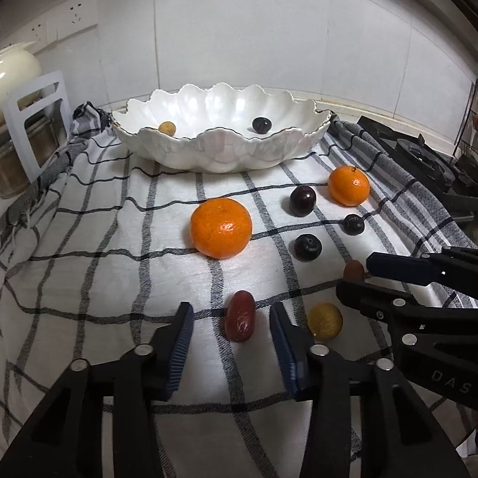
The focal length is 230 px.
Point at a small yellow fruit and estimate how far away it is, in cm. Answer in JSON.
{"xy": [325, 320], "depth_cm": 11.7}
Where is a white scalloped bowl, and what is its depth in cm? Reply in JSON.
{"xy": [219, 147], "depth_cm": 17.4}
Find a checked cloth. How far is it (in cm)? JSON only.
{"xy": [105, 276], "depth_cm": 15.2}
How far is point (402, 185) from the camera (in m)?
0.20
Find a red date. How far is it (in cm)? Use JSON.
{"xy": [240, 321], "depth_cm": 12.2}
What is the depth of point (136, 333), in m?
0.12
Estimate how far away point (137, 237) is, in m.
0.18
